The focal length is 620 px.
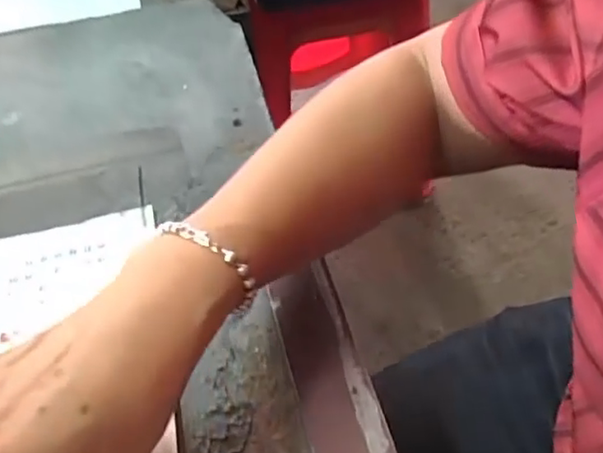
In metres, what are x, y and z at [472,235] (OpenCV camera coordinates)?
(0.331, 0.019, 1.194)

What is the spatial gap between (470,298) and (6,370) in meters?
0.990

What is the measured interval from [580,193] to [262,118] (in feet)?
0.825

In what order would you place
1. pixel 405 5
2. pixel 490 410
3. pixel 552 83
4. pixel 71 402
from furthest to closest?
pixel 405 5
pixel 490 410
pixel 552 83
pixel 71 402

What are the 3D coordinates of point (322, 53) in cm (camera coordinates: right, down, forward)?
(4.5, -36.7, 132.2)

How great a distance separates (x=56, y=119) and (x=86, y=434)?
1.096 feet

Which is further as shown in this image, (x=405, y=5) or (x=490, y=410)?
(x=405, y=5)

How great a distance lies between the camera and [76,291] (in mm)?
368

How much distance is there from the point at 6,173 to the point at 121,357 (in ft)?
0.897

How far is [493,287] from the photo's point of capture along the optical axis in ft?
3.717

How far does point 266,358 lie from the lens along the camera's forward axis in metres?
0.332

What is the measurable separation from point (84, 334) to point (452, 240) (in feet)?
3.390

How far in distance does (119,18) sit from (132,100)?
127 mm

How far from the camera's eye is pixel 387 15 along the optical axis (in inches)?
37.10

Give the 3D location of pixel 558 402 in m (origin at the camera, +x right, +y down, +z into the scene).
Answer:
(0.161, 0.110, 0.387)

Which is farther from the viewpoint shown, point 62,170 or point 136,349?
point 62,170

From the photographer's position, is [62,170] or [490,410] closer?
[490,410]

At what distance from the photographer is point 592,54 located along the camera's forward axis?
0.233m

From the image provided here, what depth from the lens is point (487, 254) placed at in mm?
1191

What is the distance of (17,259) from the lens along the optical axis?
389mm

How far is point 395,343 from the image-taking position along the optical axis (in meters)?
1.051

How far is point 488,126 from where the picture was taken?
12.11 inches

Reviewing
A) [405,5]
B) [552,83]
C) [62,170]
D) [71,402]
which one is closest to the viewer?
[71,402]
